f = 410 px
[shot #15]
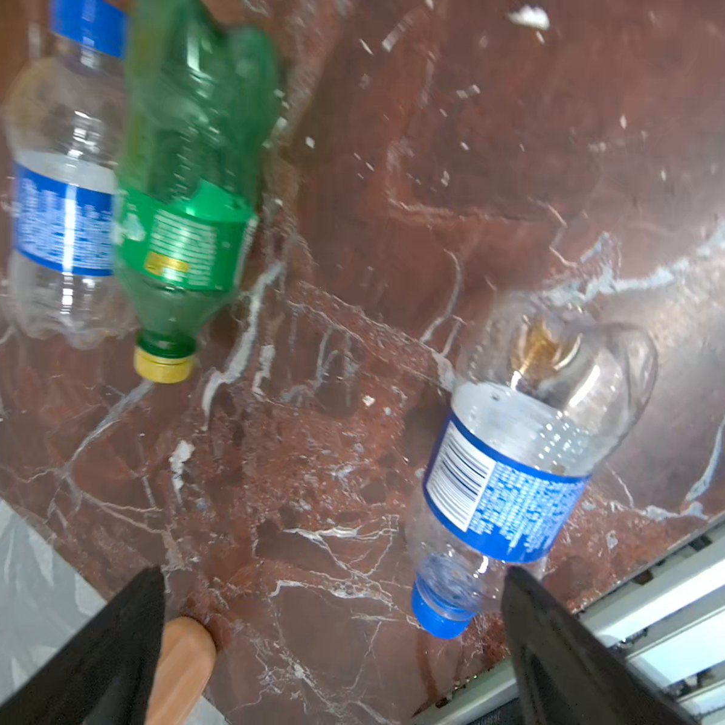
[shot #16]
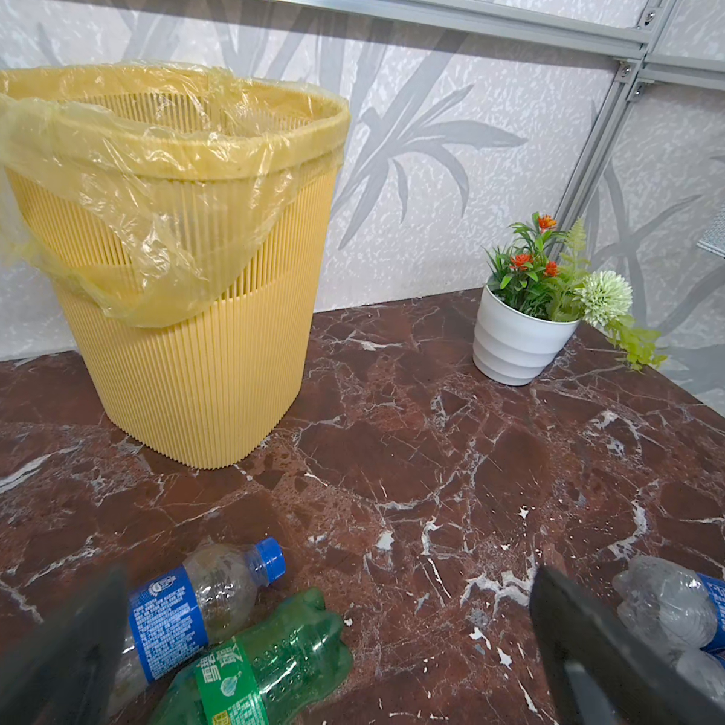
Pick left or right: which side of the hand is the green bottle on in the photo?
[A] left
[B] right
[A]

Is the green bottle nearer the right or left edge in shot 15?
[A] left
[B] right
[A]

